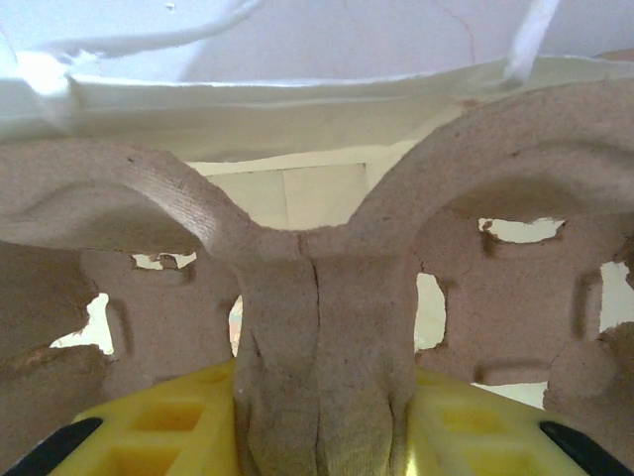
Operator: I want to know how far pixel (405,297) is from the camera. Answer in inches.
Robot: 2.9 inches
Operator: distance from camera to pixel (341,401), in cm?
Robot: 6.9 centimetres
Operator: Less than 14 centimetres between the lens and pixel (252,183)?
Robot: no
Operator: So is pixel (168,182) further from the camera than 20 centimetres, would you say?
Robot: no
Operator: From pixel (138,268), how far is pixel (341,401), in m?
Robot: 0.070 metres
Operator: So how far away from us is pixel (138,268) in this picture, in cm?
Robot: 10.8 centimetres
